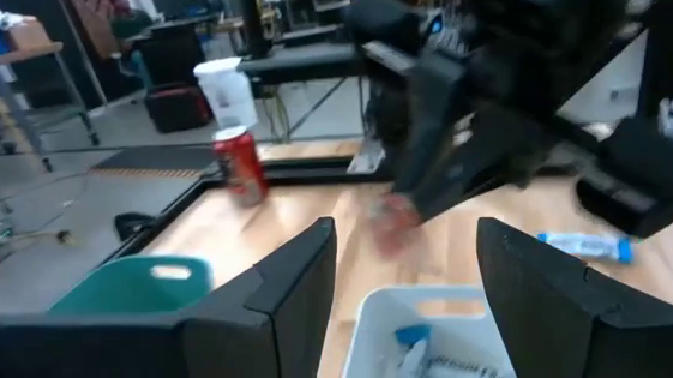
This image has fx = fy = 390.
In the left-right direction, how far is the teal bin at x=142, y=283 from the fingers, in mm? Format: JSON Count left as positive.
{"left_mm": 264}
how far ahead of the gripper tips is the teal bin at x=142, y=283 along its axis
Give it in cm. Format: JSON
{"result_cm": 25.5}
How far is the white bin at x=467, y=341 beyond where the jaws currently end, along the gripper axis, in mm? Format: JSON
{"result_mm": 155}
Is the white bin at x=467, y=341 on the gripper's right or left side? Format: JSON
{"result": "right"}
